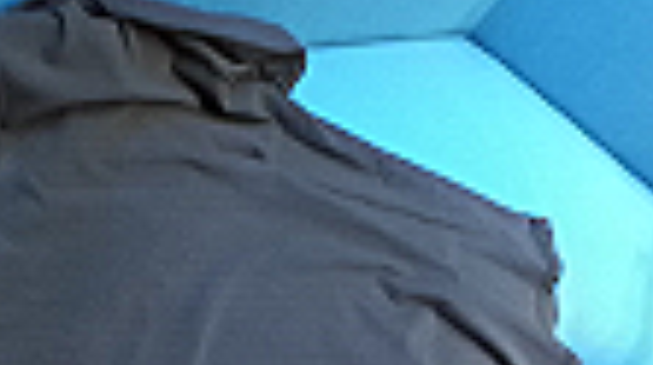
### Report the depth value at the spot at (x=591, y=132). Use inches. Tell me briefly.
The spot at (x=591, y=132) lies at roughly 39.8 in from the camera.

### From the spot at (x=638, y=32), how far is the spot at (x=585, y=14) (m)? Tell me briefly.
The straight-line distance between the spot at (x=638, y=32) and the spot at (x=585, y=14) is 0.085 m.

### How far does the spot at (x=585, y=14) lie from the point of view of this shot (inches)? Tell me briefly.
The distance from the camera to the spot at (x=585, y=14) is 36.7 in.

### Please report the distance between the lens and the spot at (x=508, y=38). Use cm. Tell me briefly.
The depth of the spot at (x=508, y=38) is 96.8 cm.

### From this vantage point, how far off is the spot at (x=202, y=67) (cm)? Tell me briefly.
In camera coordinates, the spot at (x=202, y=67) has a depth of 48.0 cm.

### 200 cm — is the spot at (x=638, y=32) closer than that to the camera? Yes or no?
Yes.

